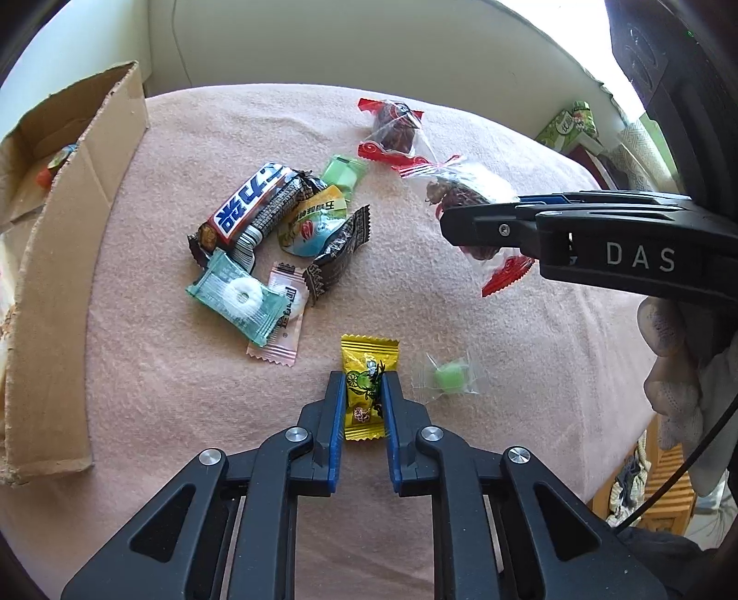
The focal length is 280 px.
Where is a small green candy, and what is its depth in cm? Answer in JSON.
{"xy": [450, 379], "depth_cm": 13.7}
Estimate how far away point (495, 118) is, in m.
0.673
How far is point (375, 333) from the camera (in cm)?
14.1
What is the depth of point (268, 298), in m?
0.123
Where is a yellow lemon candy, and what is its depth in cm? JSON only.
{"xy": [369, 356], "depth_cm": 12.4}
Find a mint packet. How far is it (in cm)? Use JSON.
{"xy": [238, 296], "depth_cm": 11.7}
